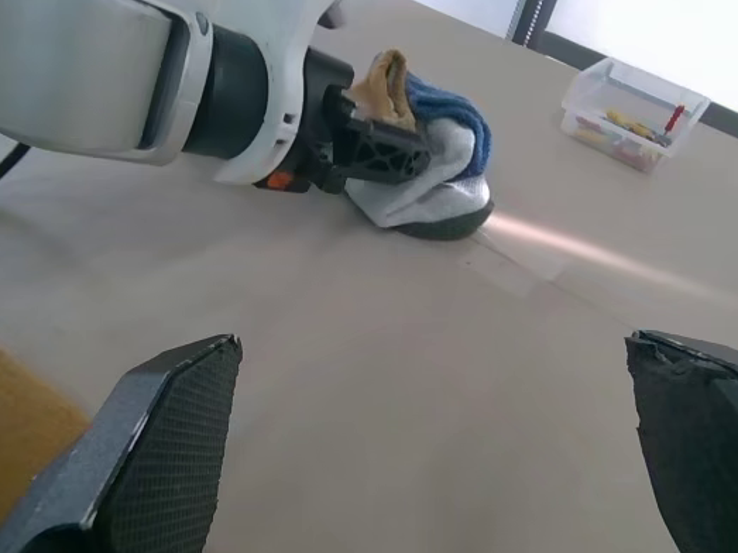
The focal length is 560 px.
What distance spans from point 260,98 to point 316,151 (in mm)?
37

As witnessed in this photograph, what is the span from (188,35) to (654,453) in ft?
0.582

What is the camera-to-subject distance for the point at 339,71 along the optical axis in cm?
24.1

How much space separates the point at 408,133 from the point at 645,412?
0.674 ft

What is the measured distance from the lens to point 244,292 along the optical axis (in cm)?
25.7

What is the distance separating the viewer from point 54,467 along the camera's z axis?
2.40 inches

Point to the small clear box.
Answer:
(634,114)

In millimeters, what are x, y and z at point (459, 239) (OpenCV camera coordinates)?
(52, -21, 317)

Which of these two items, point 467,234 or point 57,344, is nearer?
point 57,344

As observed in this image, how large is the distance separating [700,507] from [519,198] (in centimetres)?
31.4

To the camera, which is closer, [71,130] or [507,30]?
[71,130]

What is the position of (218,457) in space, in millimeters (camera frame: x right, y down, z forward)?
(-25, 30, 90)

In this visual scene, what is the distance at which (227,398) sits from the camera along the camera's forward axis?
9.6 cm

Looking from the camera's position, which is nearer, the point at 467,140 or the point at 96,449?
the point at 96,449

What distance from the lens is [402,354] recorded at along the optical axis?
9.72 inches

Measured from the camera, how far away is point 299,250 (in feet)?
0.938

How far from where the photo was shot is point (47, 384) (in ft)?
0.668

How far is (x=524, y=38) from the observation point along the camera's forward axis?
0.762m
